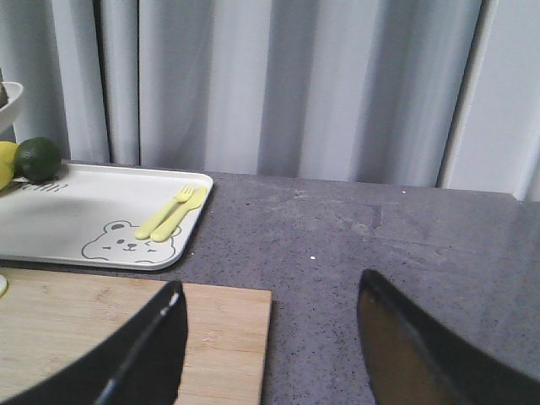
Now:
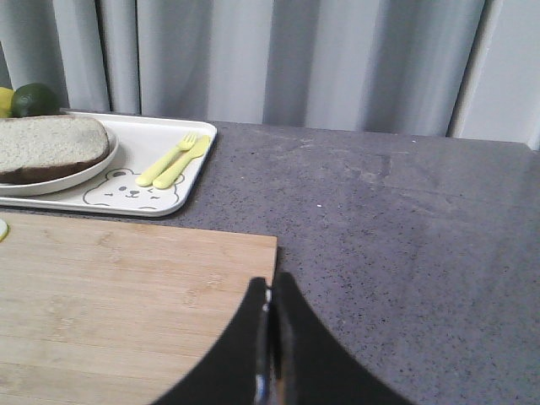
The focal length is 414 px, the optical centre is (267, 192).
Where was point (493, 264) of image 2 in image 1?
[482, 318]
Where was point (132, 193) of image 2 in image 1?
[129, 246]
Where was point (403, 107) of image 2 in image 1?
[393, 159]
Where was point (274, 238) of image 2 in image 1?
[268, 292]
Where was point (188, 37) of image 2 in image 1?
[187, 93]
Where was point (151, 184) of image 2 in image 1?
[148, 237]
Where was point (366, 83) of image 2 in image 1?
[356, 136]
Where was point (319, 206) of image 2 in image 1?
[312, 258]
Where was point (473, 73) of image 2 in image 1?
[458, 128]
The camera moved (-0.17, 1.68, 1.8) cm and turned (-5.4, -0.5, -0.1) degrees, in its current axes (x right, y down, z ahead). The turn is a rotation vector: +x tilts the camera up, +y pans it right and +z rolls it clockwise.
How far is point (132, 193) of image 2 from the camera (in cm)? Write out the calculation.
Match in image 1: (129, 246)
Lens distortion: small
Without the rotation = (129, 246) rotated by (5.4, 0.5, 0.1) degrees = (134, 206)
Disparity in y = 206 − 193 = 13 px
Pixels from centre = 206 − 192 = 14 px
Depth = (focal length × move down − pixels from centre × move ahead) / disparity = (414 × 1.68 − 14 × 1.8) / 13 = (695.52 − 25.2) / 13 = 670.32 / 13 = 51.6 cm
